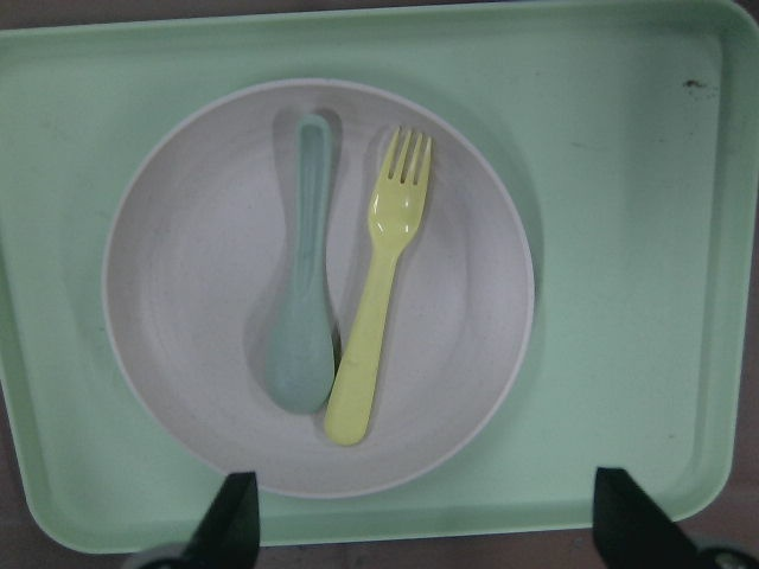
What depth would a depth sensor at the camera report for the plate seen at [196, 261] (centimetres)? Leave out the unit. 27.0
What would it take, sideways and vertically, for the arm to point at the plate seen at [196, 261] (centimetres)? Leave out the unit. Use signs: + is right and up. -10.3, 5.6
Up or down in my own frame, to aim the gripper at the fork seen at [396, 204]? up
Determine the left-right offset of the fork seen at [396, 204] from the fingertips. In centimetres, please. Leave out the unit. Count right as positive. -0.5
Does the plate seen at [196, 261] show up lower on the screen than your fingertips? no
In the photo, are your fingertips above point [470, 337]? no
